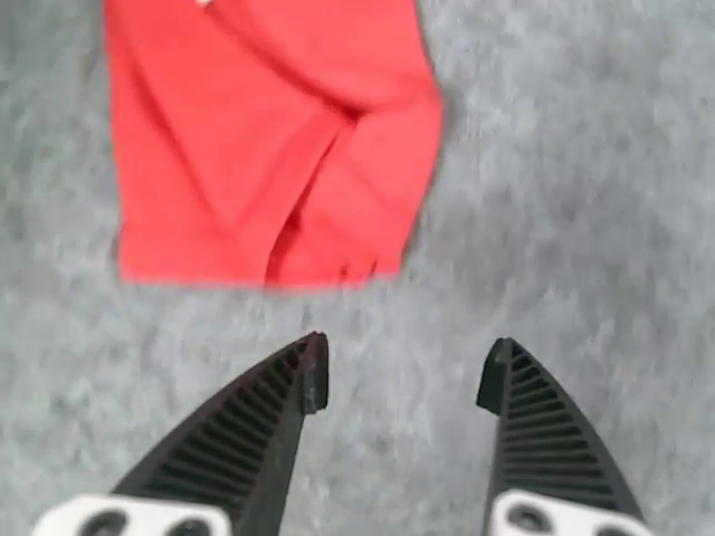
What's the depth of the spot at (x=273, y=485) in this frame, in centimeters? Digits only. 9.3
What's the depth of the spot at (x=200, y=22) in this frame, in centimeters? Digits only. 18.6
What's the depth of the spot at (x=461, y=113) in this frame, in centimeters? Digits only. 20.0
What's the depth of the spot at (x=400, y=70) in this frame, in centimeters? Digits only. 19.3
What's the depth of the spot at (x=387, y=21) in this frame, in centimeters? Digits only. 19.0
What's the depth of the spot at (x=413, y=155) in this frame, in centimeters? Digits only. 19.6
